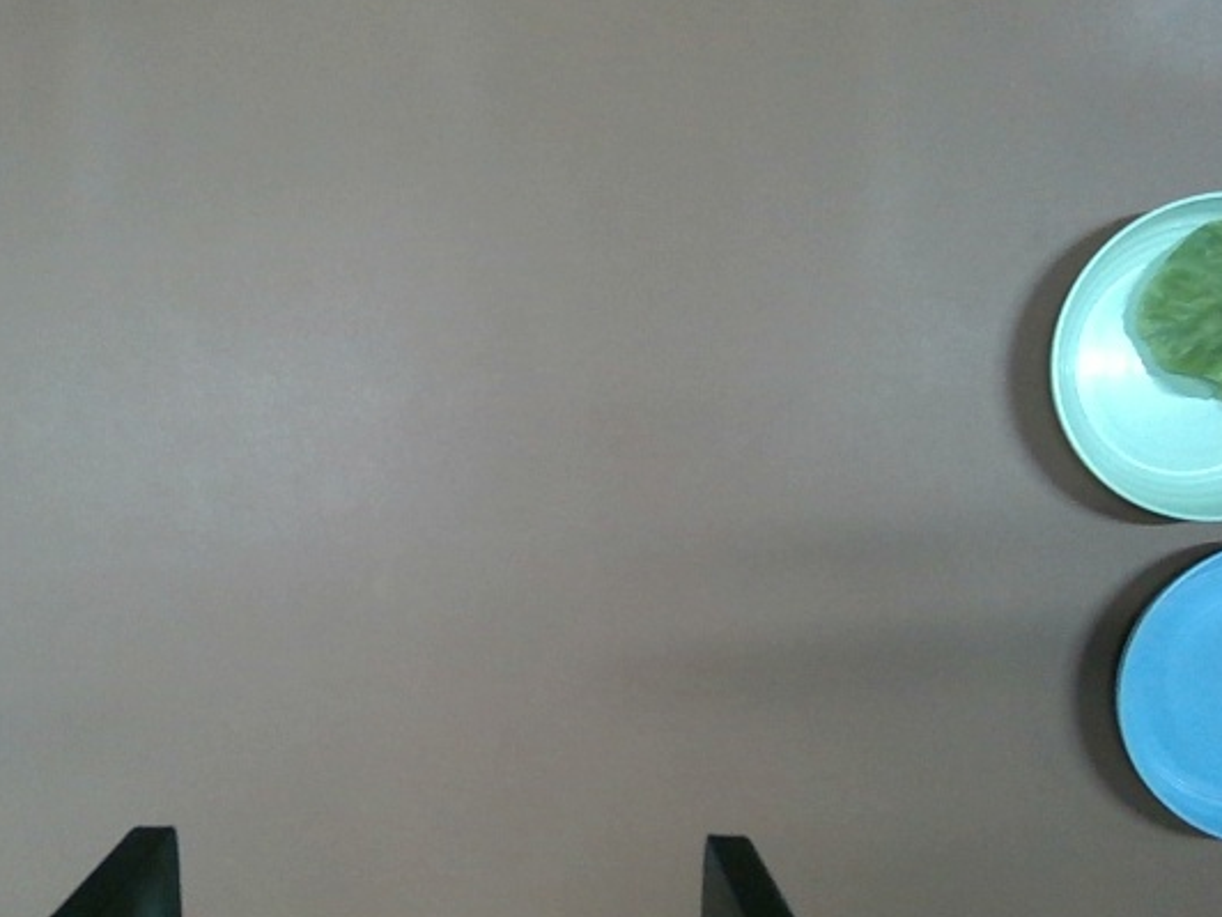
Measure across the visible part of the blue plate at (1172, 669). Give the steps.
Actual size ≈ 14.5 cm
Opposite edges: (1172, 582), (1172, 810)
Apparent size = 810 - 582 = 228 px
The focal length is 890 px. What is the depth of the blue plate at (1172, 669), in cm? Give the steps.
Depth = focal length * actual size / apparent size = 890 * 14.5 / 228 = 56.6 cm
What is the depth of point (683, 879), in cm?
60.1
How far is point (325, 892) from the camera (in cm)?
61.5
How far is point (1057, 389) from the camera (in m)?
0.554
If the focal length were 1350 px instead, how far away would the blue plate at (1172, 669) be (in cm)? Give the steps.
Depth = focal length * actual size / apparent size = 1350 * 14.5 / 228 = 85.9 cm
